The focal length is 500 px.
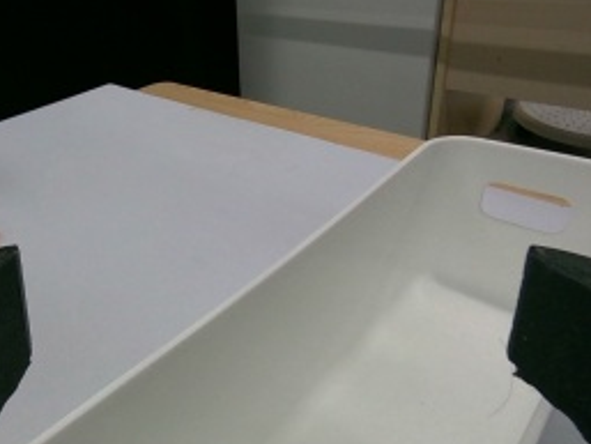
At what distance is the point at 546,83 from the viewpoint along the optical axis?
1.385 metres

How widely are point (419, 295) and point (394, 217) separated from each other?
2.72 inches

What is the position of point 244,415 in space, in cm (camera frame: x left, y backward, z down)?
(2.1, -19.9, 7.8)

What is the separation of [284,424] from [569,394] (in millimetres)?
162

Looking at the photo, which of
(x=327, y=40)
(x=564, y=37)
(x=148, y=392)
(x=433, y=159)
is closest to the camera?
(x=148, y=392)

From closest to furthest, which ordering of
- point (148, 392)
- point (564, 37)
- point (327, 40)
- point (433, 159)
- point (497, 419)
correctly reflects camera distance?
point (148, 392), point (497, 419), point (433, 159), point (564, 37), point (327, 40)

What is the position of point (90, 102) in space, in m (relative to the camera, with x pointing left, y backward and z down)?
(0.283, -0.661, -0.166)

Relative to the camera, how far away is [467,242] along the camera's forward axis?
0.301 metres

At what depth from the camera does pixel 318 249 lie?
0.207 meters

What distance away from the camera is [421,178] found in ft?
0.907

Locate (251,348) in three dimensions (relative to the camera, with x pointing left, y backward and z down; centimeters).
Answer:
(1.7, -18.8, 4.8)

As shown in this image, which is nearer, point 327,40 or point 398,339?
point 398,339

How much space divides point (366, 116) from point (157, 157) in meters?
1.288

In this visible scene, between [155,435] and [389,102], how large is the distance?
157.9 centimetres

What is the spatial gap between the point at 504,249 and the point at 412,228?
0.050m

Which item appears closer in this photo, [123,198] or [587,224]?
[587,224]

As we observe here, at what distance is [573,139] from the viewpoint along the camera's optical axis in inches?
68.62

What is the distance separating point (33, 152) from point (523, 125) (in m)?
1.727

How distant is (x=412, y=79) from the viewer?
1.558m

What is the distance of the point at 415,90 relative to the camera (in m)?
1.571

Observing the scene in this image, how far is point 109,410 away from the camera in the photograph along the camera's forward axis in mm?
136

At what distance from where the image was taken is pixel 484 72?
4.789ft

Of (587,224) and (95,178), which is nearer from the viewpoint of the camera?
(587,224)
